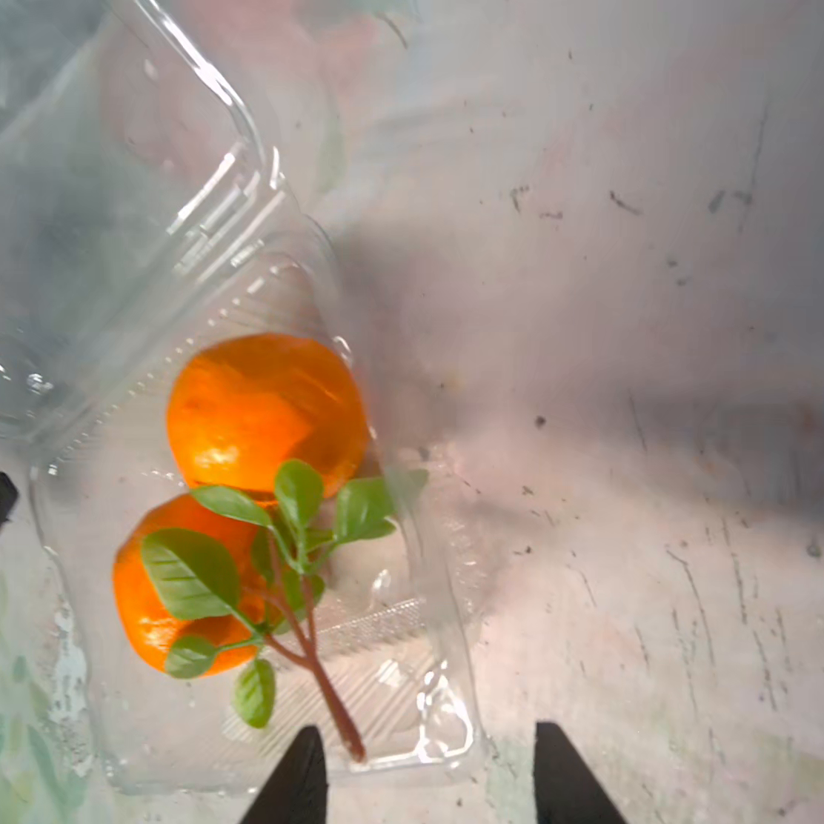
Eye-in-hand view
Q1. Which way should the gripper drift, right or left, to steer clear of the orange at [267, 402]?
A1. Right

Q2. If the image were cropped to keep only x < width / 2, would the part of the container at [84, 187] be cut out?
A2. No

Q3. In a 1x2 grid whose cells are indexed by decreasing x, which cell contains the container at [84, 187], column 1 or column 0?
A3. Column 1

